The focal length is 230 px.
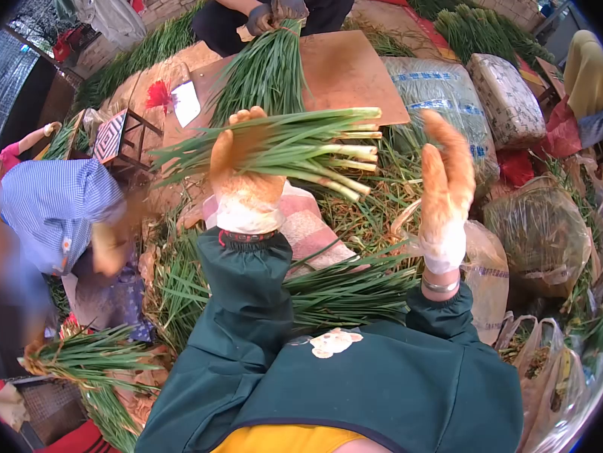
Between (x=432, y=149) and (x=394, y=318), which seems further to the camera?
(x=394, y=318)

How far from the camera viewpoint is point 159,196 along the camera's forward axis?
3.252 ft

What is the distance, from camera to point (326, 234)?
1.457ft

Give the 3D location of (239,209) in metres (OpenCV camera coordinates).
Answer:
(-0.064, -0.017, 0.231)

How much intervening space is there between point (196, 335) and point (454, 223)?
0.356m

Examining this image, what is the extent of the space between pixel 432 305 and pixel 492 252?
1.235 ft

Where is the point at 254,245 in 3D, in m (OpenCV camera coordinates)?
(-0.050, 0.020, 0.240)

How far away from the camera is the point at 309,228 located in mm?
422

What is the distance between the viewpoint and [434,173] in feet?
0.638

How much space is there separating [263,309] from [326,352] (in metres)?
0.093

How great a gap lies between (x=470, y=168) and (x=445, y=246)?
3.45 inches

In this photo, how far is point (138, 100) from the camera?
3.687ft

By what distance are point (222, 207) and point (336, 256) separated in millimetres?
258

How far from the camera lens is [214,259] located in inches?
9.05

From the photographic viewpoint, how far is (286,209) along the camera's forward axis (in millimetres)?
419

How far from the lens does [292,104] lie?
1.637 feet

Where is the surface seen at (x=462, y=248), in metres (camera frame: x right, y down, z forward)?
(0.192, 0.027, 0.227)

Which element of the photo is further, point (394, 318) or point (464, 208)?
point (394, 318)

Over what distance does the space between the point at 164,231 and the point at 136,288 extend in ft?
1.082

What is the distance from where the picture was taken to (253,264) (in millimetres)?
233
